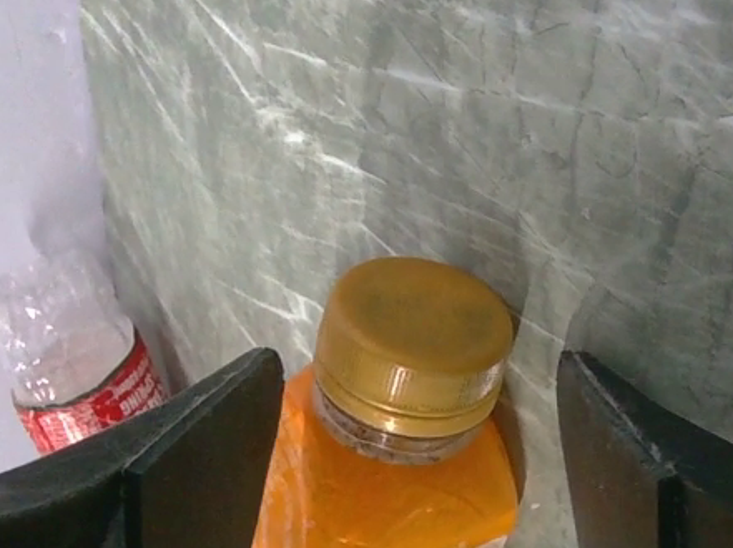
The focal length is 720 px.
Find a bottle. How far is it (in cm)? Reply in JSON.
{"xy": [70, 346], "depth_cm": 28.9}
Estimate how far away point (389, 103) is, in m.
0.16
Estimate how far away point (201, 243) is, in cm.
26.4
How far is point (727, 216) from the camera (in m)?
0.12
